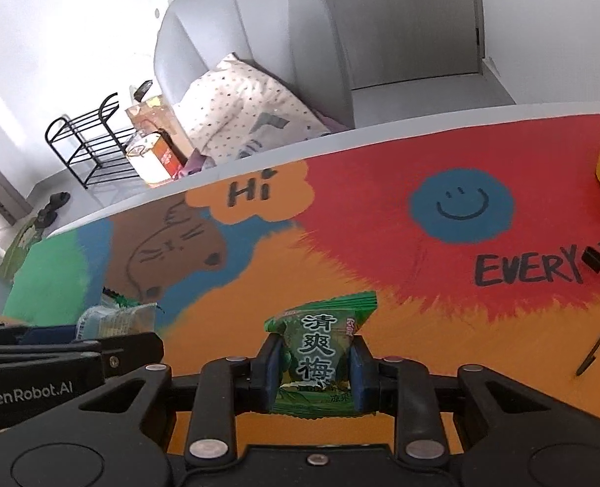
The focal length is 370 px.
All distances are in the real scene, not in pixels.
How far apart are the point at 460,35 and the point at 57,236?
1.907 metres

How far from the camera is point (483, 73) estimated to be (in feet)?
5.357

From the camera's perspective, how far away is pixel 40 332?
0.159 meters

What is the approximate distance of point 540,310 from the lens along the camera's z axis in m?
0.223

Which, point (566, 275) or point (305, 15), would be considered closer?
point (566, 275)

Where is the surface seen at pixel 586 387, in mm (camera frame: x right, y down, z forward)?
(192, 96, 177)

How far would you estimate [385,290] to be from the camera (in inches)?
10.85

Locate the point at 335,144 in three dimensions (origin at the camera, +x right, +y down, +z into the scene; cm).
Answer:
(4.0, -11.3, 40.9)

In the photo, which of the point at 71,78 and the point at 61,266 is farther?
the point at 71,78

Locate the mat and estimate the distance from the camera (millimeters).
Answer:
(357, 206), 339 millimeters

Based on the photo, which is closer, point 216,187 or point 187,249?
point 187,249

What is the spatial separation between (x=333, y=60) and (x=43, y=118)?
2.199 metres

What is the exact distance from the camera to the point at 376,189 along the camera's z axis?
1.130ft

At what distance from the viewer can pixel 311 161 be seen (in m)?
0.398

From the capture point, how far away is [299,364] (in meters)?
0.125

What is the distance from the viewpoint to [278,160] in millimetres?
421

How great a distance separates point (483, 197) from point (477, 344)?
0.462 ft

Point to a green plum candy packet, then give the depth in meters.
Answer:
[320, 349], 0.127 meters

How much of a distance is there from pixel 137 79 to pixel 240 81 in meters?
1.156
